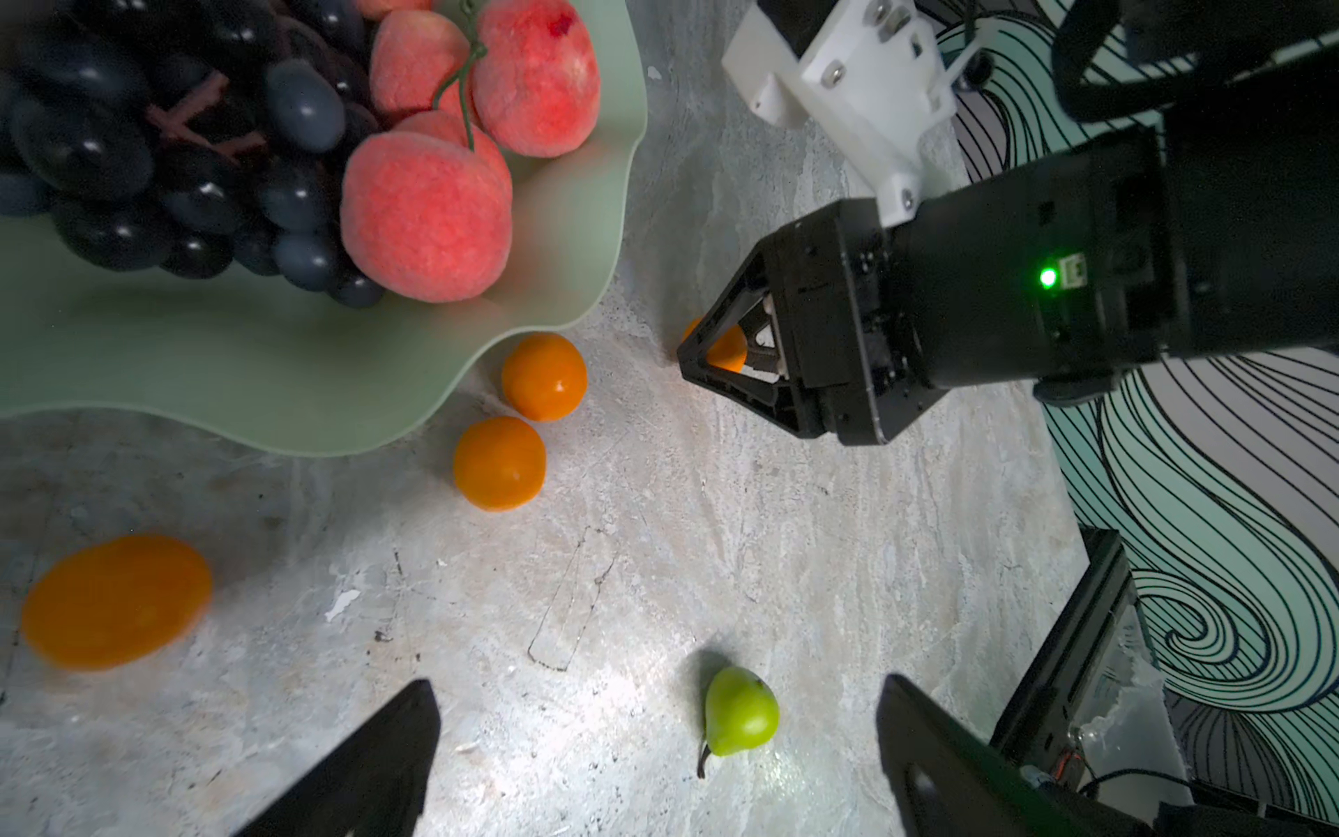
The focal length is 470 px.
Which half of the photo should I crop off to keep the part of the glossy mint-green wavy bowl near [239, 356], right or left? right
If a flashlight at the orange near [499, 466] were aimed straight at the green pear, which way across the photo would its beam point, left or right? right
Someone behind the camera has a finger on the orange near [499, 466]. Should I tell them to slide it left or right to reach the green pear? right
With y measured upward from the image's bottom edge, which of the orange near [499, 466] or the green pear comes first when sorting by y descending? the orange
